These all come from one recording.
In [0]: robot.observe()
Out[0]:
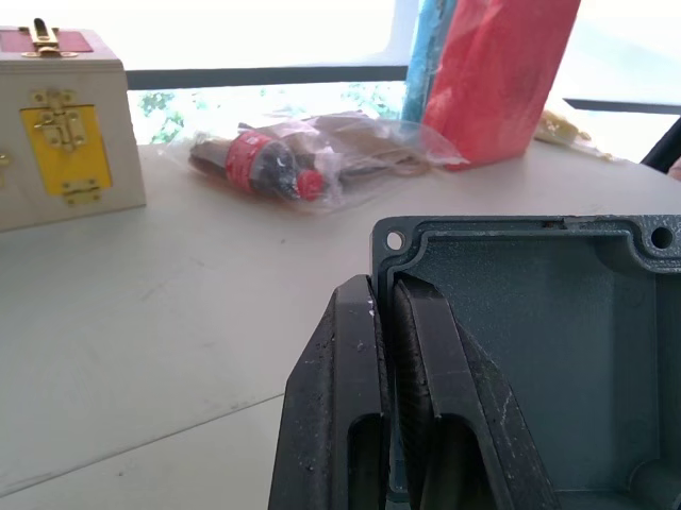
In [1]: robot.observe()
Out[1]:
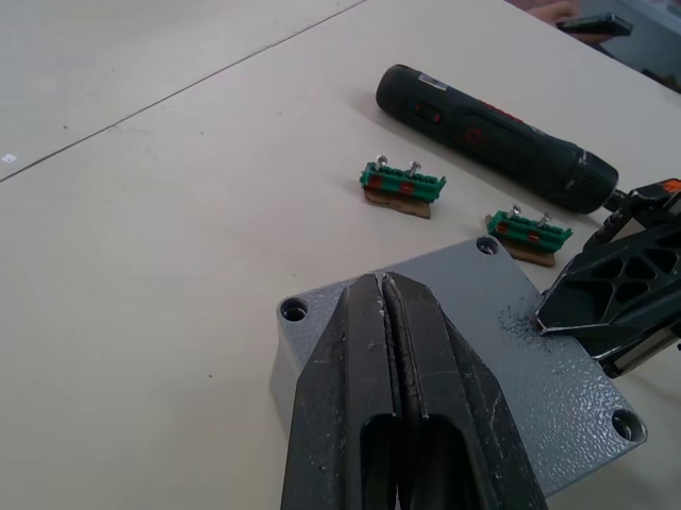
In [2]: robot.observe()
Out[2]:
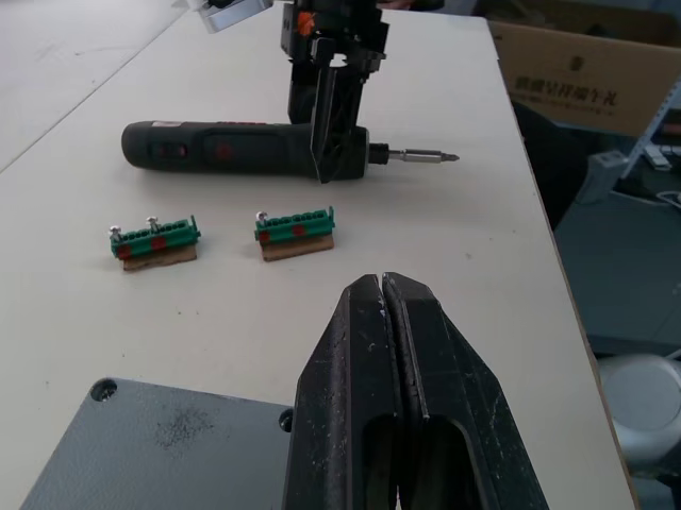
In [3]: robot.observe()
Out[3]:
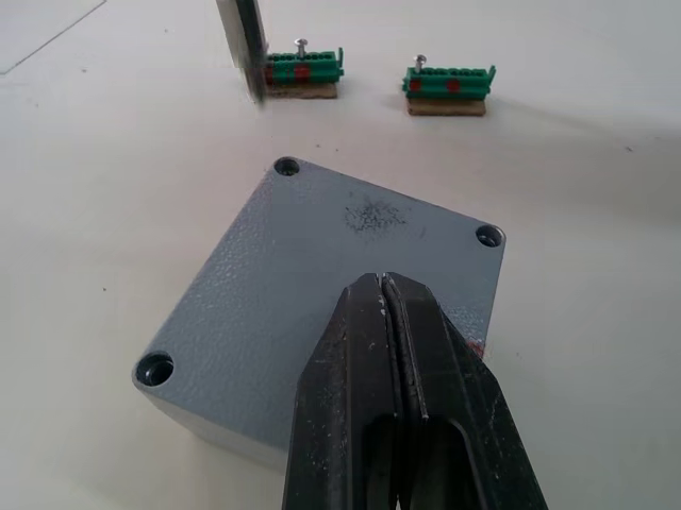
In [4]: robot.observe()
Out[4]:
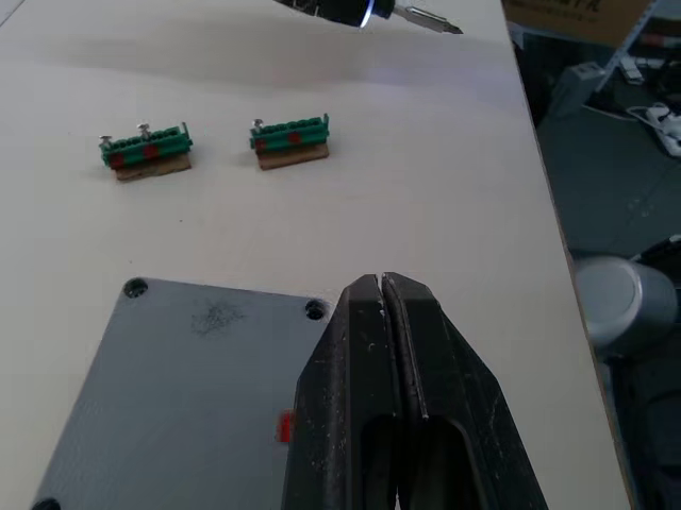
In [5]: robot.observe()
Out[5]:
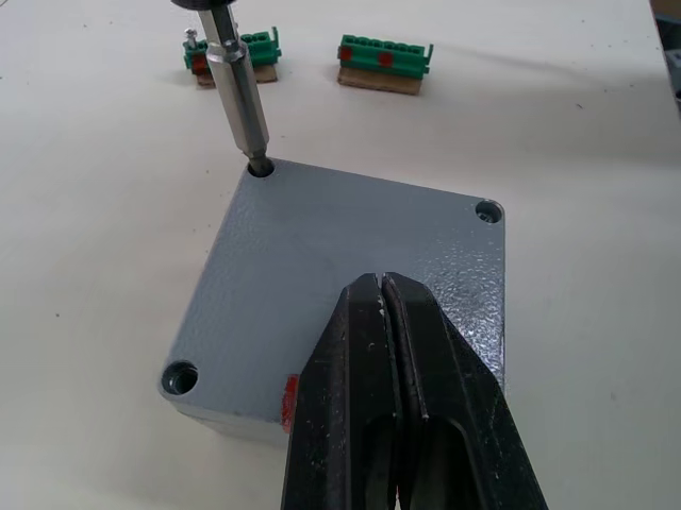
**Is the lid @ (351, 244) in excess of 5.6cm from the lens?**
Yes

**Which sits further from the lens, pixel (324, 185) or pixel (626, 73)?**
Pixel (626, 73), it's more distant.

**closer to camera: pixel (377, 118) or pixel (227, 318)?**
I'd say pixel (227, 318).

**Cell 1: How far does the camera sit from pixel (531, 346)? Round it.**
Somewhere near 12cm.

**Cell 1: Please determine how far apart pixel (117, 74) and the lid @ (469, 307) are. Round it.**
About 25cm, straight-line.

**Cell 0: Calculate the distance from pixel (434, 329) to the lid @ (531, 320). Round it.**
~5cm

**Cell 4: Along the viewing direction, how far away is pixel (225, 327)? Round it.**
Looks like 14cm.

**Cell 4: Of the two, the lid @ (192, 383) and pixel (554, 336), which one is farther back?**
Pixel (554, 336) is the farther one.

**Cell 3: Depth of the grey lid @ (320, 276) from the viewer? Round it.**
The depth is 11cm.

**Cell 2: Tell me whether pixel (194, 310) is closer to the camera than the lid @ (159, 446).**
No

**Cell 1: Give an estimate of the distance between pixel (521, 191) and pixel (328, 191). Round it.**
It comes to 14cm.

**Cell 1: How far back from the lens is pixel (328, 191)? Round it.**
I'd say 24cm.

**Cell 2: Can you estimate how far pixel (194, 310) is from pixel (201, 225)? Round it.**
About 7cm.

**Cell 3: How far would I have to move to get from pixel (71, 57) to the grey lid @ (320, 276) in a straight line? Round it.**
About 23cm.

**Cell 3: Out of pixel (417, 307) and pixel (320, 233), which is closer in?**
Pixel (417, 307) is closest.

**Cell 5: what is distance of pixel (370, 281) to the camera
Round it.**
Close to 9cm.

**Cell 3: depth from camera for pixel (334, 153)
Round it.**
Its depth is about 21cm.

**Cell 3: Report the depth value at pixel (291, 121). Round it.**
Its depth is about 22cm.

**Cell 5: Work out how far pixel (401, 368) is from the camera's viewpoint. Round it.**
Approximately 7cm.

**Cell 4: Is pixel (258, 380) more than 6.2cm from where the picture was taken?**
Yes

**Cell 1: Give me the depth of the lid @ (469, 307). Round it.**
12cm from the camera.

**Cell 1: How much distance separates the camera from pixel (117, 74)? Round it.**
Approximately 25cm.

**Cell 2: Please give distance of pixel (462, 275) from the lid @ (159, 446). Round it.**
~18cm

